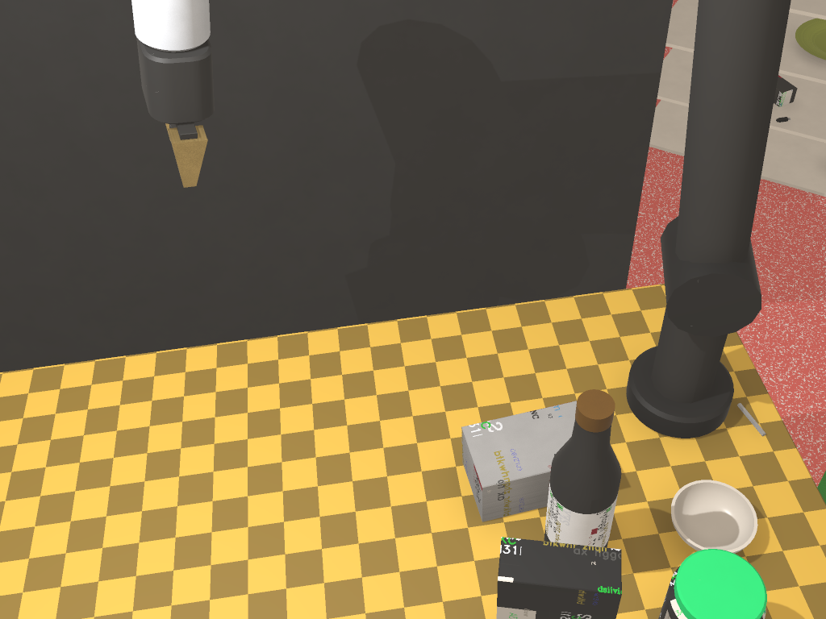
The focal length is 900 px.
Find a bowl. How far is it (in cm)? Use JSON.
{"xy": [713, 517], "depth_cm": 89.0}
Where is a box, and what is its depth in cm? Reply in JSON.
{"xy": [515, 459], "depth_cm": 87.8}
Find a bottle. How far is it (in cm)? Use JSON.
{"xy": [585, 477], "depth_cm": 74.9}
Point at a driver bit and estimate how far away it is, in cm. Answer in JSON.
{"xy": [751, 419], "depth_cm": 96.7}
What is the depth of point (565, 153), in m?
1.302
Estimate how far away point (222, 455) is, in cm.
97.9
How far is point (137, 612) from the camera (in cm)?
85.9
